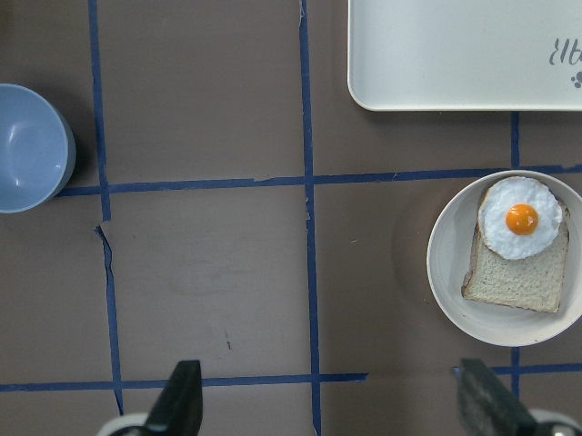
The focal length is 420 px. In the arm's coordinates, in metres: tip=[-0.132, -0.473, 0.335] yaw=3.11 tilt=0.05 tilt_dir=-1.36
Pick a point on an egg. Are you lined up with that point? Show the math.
Egg: pixel (520, 213)
Spot straight below the gripper: (307, 251)
Offset right in the image ≈ 0.232 m
Offset up in the image ≈ 0.045 m
Image right, in the arm's axes = (cos(yaw), sin(yaw)) = (cos(3.11), sin(3.11)) = (-1.000, 0.032)
Image up, in the arm's axes = (-sin(yaw), cos(yaw)) = (-0.032, -1.000)
Move = offset right · image right + offset up · image up = 0.232 · (-1.000, 0.032) + 0.045 · (-0.032, -1.000) = (-0.233, -0.038) m
Goal = tip + move = (-0.132, -0.473) + (-0.233, -0.038) = (-0.365, -0.511) m
Length of the move = √((-0.233)² + (-0.038)²) = 0.236 m
Lined up (within 0.02 m)? 0.236 ≥ 0.02, so no
